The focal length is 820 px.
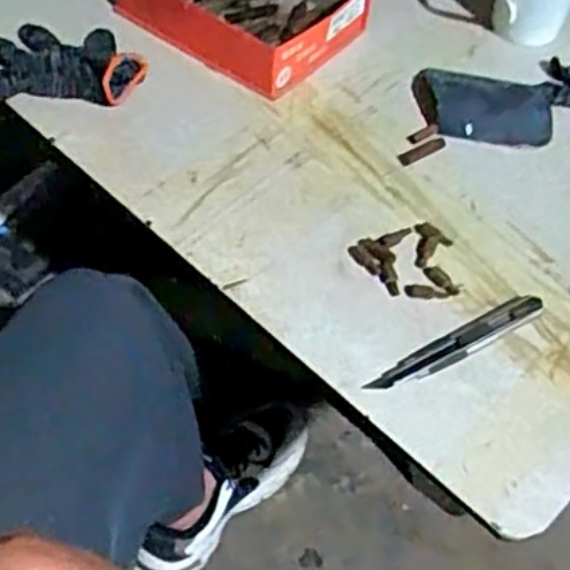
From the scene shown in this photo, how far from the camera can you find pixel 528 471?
556 mm

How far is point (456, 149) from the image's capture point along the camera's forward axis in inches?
28.89

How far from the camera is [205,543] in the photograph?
0.911 meters

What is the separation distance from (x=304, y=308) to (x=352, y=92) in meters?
0.247

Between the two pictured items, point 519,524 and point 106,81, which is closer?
point 519,524

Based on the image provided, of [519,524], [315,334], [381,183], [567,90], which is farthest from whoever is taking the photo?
[567,90]

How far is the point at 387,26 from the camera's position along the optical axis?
2.763 ft

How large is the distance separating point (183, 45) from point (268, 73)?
9.9cm

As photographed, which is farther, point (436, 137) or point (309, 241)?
point (436, 137)

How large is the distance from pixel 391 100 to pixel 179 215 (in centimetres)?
24.2

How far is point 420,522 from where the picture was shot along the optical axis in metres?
0.981

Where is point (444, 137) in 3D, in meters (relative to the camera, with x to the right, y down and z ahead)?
(0.143, -0.132, 0.742)

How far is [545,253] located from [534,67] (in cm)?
23.9

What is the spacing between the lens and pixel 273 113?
0.747m

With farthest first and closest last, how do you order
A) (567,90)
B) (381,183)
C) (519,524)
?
(567,90) > (381,183) > (519,524)

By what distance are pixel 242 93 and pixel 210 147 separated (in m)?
0.069

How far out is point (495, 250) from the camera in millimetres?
669

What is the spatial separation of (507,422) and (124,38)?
19.93 inches

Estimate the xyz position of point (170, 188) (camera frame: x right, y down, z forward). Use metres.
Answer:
(-0.097, -0.081, 0.694)

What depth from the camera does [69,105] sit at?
2.435ft

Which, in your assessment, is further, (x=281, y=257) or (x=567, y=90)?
(x=567, y=90)

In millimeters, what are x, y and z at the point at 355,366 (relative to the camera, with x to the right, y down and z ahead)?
(52, 60, 601)

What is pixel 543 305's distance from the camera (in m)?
0.635
